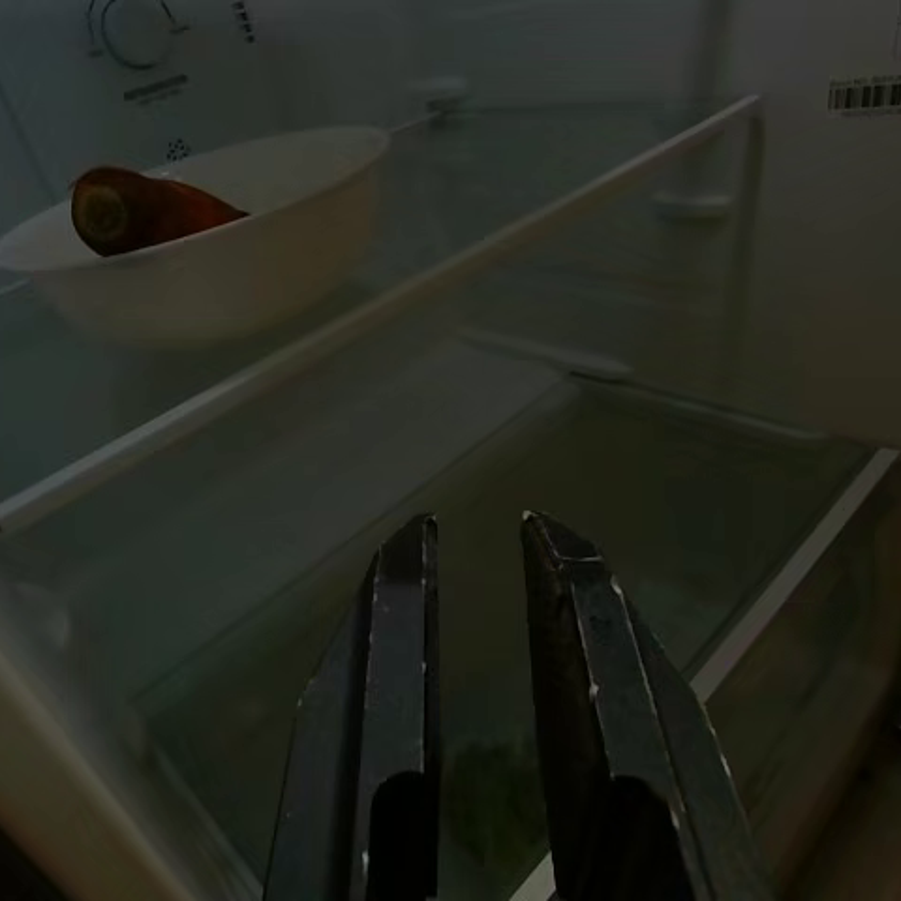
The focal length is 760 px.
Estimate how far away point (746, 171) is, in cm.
48.1
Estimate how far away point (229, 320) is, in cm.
27.5
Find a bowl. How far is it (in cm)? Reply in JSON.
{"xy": [229, 280], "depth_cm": 26.5}
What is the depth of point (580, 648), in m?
0.079
